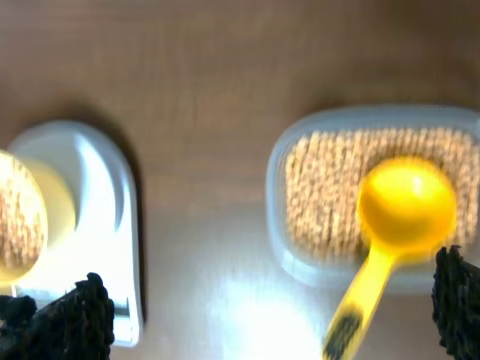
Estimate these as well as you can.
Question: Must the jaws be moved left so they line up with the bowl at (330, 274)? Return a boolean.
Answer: False

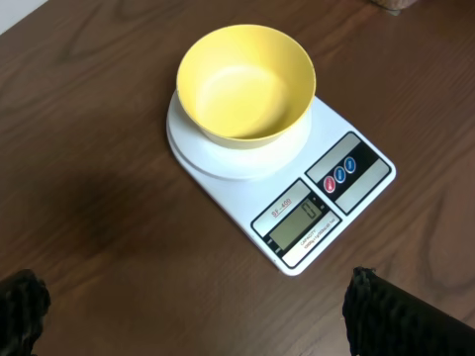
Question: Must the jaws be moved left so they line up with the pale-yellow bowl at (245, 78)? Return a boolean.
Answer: False

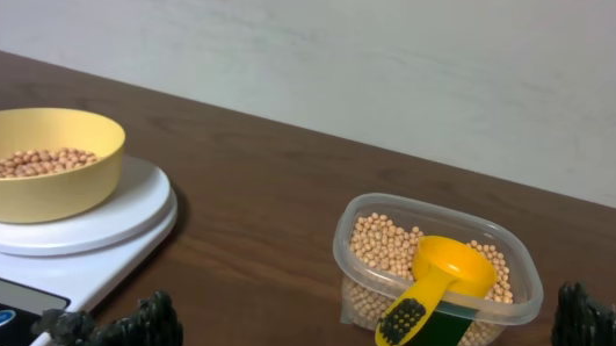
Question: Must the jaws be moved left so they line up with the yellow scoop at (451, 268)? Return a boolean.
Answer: False

